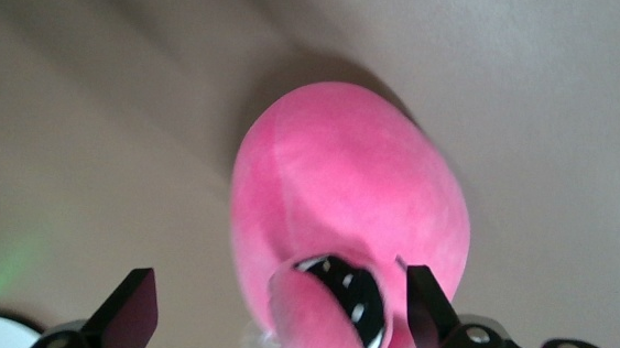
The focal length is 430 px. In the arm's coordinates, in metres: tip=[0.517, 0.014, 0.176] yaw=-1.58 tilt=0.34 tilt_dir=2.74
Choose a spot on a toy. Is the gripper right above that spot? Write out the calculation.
Toy: at (345, 194)
Spot straight below the gripper: (307, 167)
Error right in the image: about 0.021 m
Error up in the image: about -0.010 m
Image right, in the arm's axes = (cos(yaw), sin(yaw)) = (cos(-1.58), sin(-1.58)) = (-0.009, -1.000)
Image up, in the arm's axes = (-sin(yaw), cos(yaw)) = (1.000, -0.009)
Move = error right * image right + error up * image up = 0.021 * (-0.009, -1.000) + (-0.010) * (1.000, -0.009) = (-0.010, -0.021) m
Goal = tip + move = (0.517, 0.014) + (-0.010, -0.021) = (0.507, -0.007) m
Length of the move = sqrt((-0.010)^2 + (-0.021)^2) = 0.023 m
Lined up (within 0.02 m)? 0.023 >= 0.02, so no
